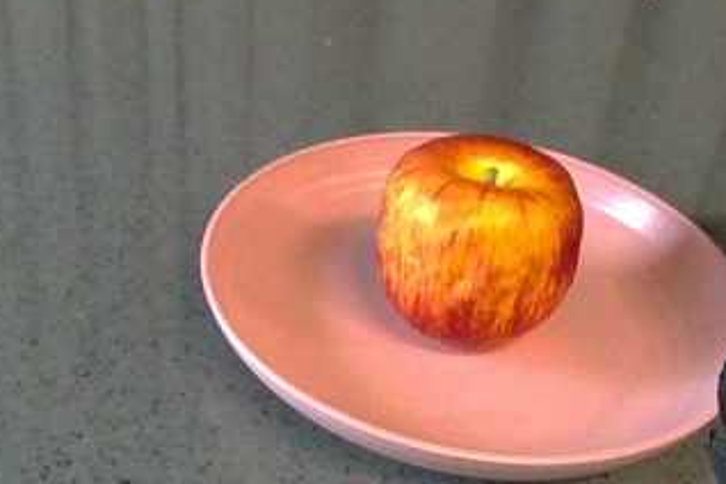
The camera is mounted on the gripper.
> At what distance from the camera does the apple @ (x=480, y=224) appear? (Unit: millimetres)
289 mm.
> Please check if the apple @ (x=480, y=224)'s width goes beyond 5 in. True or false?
False.
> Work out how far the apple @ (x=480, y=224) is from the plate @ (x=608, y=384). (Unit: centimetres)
7.6 cm.
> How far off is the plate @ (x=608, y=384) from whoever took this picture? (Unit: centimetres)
30.8 cm.
